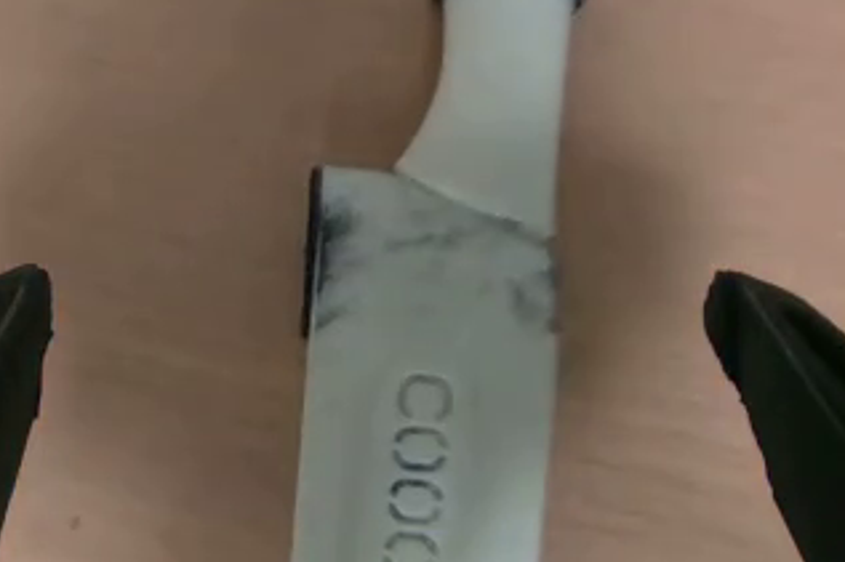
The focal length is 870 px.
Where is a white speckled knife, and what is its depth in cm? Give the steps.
Location: (427, 241)
Edges: (306, 295), (553, 315)
Size in pixels = sqrt((553 - 306)^2 + (315 - 295)^2) = 248 px
True size: about 4.3 cm
Distance = focal length * true size / size in pixels = 870 * 4.3 / 248 = 15.1 cm
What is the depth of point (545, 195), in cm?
15.4
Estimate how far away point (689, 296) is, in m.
0.170
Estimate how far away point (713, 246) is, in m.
0.171
